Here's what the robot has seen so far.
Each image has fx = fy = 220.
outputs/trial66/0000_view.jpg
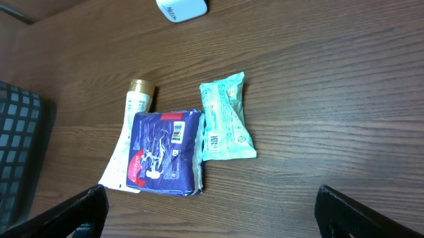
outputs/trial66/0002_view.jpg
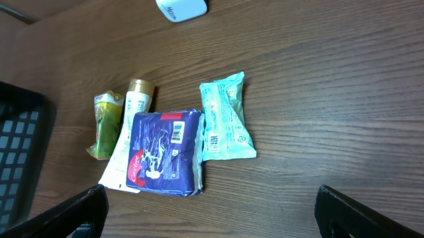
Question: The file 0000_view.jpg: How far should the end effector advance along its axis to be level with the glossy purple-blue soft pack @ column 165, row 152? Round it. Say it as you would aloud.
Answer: Twenty centimetres.

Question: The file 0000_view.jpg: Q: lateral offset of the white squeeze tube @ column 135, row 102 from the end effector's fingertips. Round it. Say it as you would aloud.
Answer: Left by fourteen centimetres.

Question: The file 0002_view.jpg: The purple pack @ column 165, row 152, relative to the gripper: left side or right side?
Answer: Left.

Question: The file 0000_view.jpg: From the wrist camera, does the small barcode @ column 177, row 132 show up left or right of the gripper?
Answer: Left.

